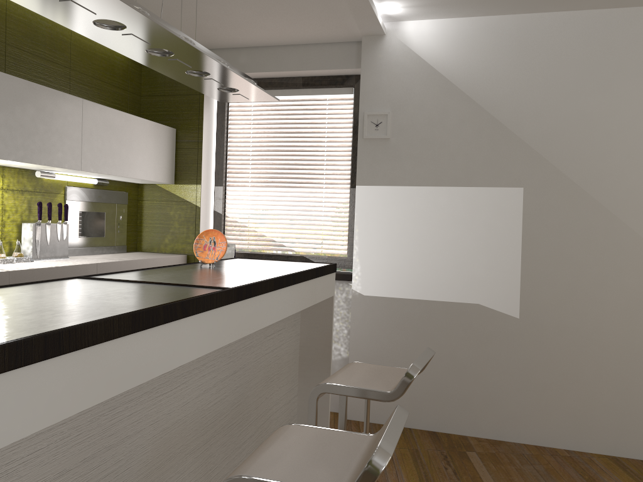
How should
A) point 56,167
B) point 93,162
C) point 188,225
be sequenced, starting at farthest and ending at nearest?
point 188,225 → point 93,162 → point 56,167

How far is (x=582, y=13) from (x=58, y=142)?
323cm

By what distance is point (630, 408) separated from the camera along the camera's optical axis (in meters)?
3.42

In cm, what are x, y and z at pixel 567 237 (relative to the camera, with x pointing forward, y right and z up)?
(350, 155, 2)

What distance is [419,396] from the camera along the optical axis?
12.4ft

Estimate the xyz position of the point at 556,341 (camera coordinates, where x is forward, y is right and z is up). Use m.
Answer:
(3.53, 1.49, -0.63)

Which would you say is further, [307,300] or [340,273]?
[340,273]

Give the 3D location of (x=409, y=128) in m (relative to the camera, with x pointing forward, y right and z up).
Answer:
(3.75, 0.59, 0.76)

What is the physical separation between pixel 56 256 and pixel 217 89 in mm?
1610

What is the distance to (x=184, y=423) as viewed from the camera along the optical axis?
210 centimetres

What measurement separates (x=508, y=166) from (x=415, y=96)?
76 cm

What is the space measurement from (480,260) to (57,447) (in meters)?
2.82

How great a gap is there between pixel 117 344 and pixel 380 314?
104 inches

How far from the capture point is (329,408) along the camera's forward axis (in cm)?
339

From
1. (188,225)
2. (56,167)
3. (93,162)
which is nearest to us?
(56,167)

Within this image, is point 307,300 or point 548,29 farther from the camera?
point 548,29

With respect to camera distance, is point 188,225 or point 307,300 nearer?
point 307,300

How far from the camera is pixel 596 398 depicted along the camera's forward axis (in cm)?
347

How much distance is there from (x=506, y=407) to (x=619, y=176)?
162 centimetres

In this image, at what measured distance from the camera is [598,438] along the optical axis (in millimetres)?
3473

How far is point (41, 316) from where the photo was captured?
133 cm

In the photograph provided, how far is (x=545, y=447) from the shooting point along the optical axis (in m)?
3.55

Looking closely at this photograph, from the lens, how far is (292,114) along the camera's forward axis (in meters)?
4.29
